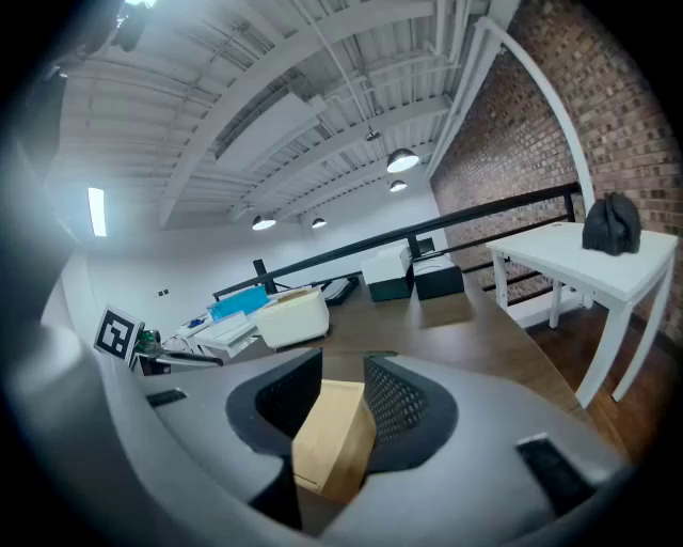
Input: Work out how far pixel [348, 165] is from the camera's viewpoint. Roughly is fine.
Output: About 13 feet.
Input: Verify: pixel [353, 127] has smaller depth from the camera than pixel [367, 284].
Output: Nope.
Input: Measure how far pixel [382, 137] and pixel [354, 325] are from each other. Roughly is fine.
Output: About 13 feet.
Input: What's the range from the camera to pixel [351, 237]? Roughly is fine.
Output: About 20 feet.
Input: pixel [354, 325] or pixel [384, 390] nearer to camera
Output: Pixel [384, 390].
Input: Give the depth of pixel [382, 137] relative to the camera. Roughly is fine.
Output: About 9 feet.
